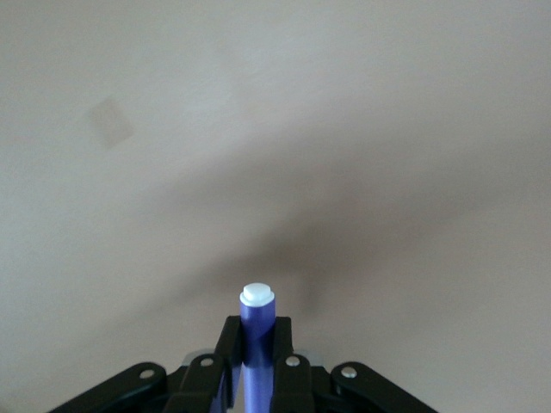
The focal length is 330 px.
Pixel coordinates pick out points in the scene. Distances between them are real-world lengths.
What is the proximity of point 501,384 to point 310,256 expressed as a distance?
0.209 metres

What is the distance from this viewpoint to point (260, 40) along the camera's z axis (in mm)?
218

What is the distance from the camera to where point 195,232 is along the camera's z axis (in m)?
0.249

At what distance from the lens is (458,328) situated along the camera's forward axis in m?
0.275

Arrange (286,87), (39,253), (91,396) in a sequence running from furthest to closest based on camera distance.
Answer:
(39,253) → (286,87) → (91,396)

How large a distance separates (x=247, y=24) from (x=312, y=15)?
0.141 ft

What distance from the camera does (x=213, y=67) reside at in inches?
8.70

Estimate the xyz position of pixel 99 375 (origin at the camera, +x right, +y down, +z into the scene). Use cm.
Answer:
(-15.0, 13.9, 27.8)

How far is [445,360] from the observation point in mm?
282

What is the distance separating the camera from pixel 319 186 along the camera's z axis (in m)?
0.243

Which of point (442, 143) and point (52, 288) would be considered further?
point (52, 288)

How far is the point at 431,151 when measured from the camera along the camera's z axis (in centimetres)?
23.8

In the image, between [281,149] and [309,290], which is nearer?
[281,149]

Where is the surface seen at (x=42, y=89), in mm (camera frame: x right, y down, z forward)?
(-158, -81, 222)

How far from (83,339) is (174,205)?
139mm

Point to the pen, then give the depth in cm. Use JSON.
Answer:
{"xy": [256, 314], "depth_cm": 14.9}

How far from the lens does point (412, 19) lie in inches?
8.53

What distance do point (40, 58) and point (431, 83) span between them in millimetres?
261
